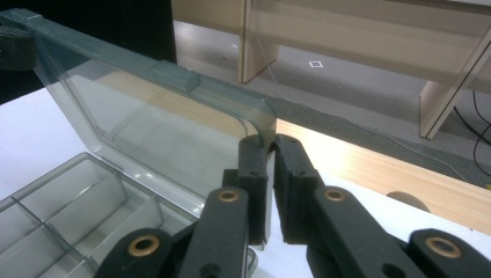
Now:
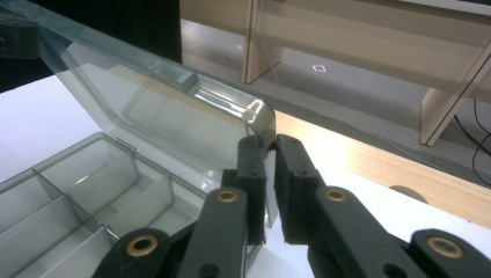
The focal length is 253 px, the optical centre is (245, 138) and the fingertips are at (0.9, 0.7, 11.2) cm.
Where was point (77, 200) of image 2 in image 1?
[58, 229]
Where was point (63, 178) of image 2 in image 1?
[44, 206]
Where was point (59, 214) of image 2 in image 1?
[40, 245]
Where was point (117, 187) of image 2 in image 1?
[104, 209]
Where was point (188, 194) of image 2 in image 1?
[176, 215]
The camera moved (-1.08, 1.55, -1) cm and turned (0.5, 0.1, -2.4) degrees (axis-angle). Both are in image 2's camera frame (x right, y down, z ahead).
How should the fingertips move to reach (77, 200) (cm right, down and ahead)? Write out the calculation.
Same point in image 1: (58, 229)
Lens distortion: small
Without the rotation = (58, 229) rotated by (-0.5, -0.1, 2.4) degrees = (53, 224)
Parallax in x = 53 − 77 = -24 px
Pixels from centre = 53 − 245 = -192 px
Depth = (focal length × move right − pixels from centre × move ahead) / parallax = (253 × (-1.08) − (-192) × (-1)) / (-24) = (-273.24 − 192) / (-24) = -465.24 / (-24) = 19.4 cm
Right of the camera ≈ -13.1 cm
Down from the camera ≈ 4.8 cm
Offset = (right, down, depth) − fingertips = (-13.1, 4.8, 19.4) − (0.9, 0.7, 11.2) = (-14.0, 4.1, 8.2) cm
If I closed now, would that point be between the fingertips? no
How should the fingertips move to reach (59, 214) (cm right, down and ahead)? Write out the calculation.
Same point in image 1: (40, 245)
Lens distortion: small
Without the rotation = (40, 245) rotated by (-0.5, -0.1, 2.4) degrees = (34, 239)
Parallax in x = 34 − 59 = -25 px
Pixels from centre = 34 − 245 = -211 px
Depth = (focal length × move right − pixels from centre × move ahead) / parallax = (253 × (-1.08) − (-211) × (-1)) / (-25) = (-273.24 − 211) / (-25) = -484.24 / (-25) = 19.4 cm
Right of the camera ≈ -14.4 cm
Down from the camera ≈ 5.9 cm
Offset = (right, down, depth) − fingertips = (-14.4, 5.9, 19.4) − (0.9, 0.7, 11.2) = (-15.3, 5.2, 8.2) cm
If I closed now, would that point be between the fingertips? no
